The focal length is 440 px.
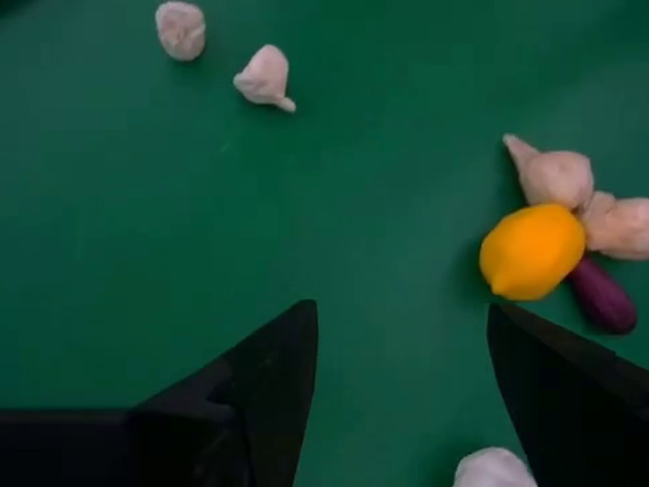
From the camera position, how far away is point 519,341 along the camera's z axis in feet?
0.277

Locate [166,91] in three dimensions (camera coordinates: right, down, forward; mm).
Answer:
(-97, -95, 283)

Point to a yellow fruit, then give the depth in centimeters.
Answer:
(532, 250), 22.7 centimeters

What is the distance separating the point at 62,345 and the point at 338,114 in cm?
20.6

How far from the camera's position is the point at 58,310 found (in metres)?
0.240

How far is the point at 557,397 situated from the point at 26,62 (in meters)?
0.328

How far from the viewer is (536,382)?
0.256 ft

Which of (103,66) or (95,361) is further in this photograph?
(103,66)

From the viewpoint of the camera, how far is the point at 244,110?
28.5 centimetres

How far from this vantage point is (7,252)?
0.246m

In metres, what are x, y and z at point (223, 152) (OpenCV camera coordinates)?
(-0.061, -0.056, 0.275)

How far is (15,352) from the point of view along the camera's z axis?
232mm

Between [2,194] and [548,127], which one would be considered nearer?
[2,194]

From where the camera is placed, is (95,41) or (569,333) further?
(95,41)

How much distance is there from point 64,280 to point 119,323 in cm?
3.8

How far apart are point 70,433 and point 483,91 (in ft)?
1.087

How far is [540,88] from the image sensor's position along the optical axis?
31.8 centimetres

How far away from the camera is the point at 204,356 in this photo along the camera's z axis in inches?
9.46
